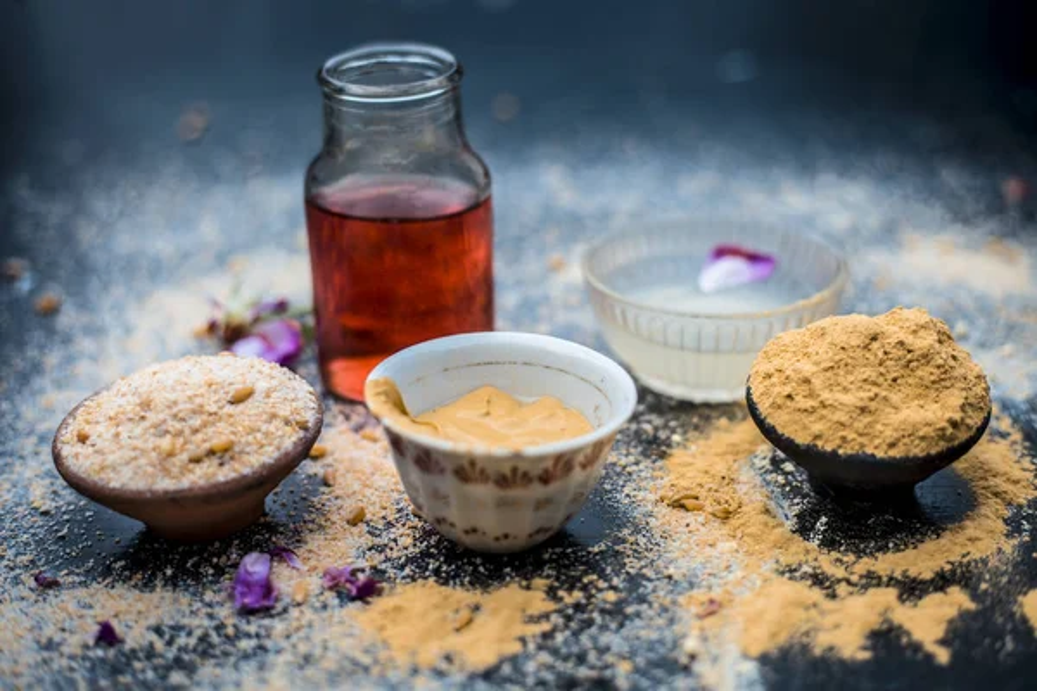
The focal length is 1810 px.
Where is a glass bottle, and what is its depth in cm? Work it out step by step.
Position in the image: (393, 213)
Edge pixels: (362, 399), (400, 44)
Span in the image = √((400 - 362)² + (399 - 44)²) = 357 px
Actual span ≈ 13.1 cm
Distance from the camera = focal length · actual span / span in the image = 1810 · 13.1 / 357 = 66.4 cm
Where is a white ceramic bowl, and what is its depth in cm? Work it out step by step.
Position in the image: (503, 474)
Edge pixels: (407, 488), (624, 374)
Span in the image = √((624 - 407)² + (488 - 374)²) = 245 px
Actual span ≈ 7.7 cm
Distance from the camera = focal length · actual span / span in the image = 1810 · 7.7 / 245 = 56.9 cm
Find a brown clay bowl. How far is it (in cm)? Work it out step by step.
Position in the image: (199, 500)
Edge pixels: (75, 489), (306, 455)
Span in the image = √((306 - 75)² + (489 - 455)²) = 233 px
Actual span ≈ 7.4 cm
Distance from the camera = focal length · actual span / span in the image = 1810 · 7.4 / 233 = 57.5 cm
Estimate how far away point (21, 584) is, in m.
0.575
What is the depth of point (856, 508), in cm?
60.2
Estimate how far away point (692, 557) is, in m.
0.581
